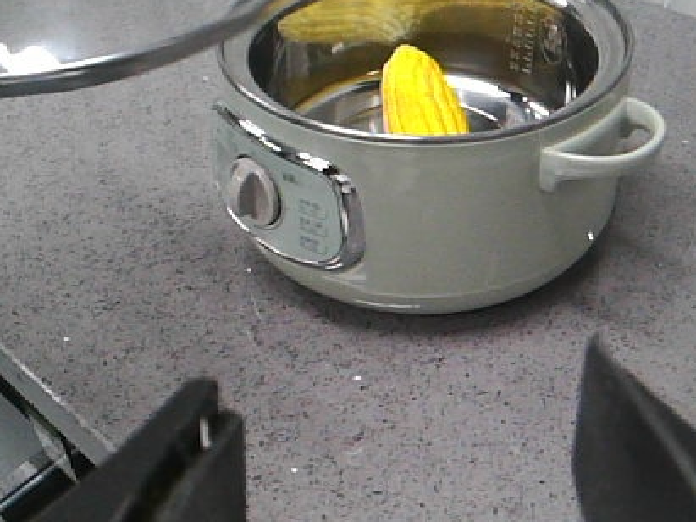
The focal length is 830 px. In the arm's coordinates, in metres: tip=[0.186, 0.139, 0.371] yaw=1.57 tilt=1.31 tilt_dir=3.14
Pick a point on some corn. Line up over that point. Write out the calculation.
Corn: at (420, 105)
Going straight down, the gripper lands: below the image
Gap right in the image ≈ 0.013 m
Gap up in the image ≈ 0.360 m
Image right, in the arm's axes = (cos(yaw), sin(yaw)) = (cos(1.57), sin(1.57)) = (0.001, 1.000)
Image up, in the arm's axes = (-sin(yaw), cos(yaw)) = (-1.000, 0.001)
Move = gap right * image right + gap up * image up = 0.013 * (0.001, 1.000) + 0.360 * (-1.000, 0.001) = (-0.360, 0.013) m
Target = tip + move = (0.186, 0.139) + (-0.360, 0.013) = (-0.174, 0.152) m
Distance to move = sqrt((-0.360)^2 + 0.013^2) = 0.360 m
Lined up already (within 0.02 m)? 0.360 >= 0.02, so no
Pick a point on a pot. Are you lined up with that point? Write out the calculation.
Pot: at (424, 224)
Going straight down, the gripper lands: below the image
Gap right in the image ≈ 0.011 m
Gap up in the image ≈ 0.256 m
Image right, in the arm's axes = (cos(yaw), sin(yaw)) = (cos(1.57), sin(1.57)) = (0.001, 1.000)
Image up, in the arm's axes = (-sin(yaw), cos(yaw)) = (-1.000, 0.001)
Move = gap right * image right + gap up * image up = 0.011 * (0.001, 1.000) + 0.256 * (-1.000, 0.001) = (-0.256, 0.011) m
Target = tip + move = (0.186, 0.139) + (-0.256, 0.011) = (-0.070, 0.150) m
Distance to move = sqrt((-0.256)^2 + 0.011^2) = 0.256 m
Lined up (within 0.02 m)? 0.256 >= 0.02, so no
